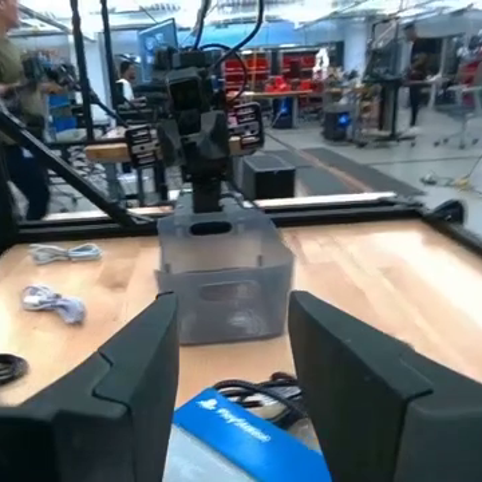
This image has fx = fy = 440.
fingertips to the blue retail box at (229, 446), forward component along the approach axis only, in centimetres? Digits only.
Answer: 7.2
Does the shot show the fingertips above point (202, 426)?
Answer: yes
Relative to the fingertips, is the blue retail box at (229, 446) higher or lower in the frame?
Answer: lower
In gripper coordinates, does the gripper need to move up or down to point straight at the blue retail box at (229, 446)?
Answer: down
